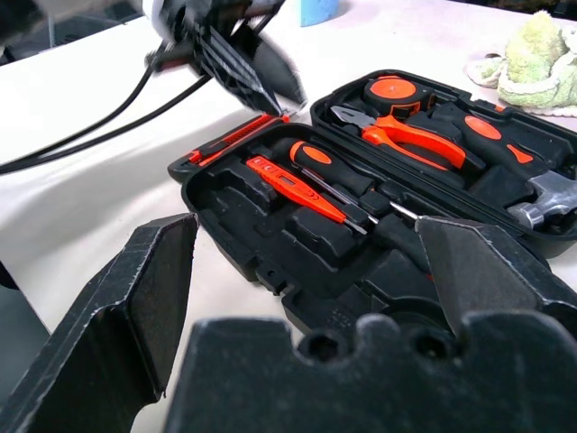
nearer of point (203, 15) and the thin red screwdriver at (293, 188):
point (203, 15)
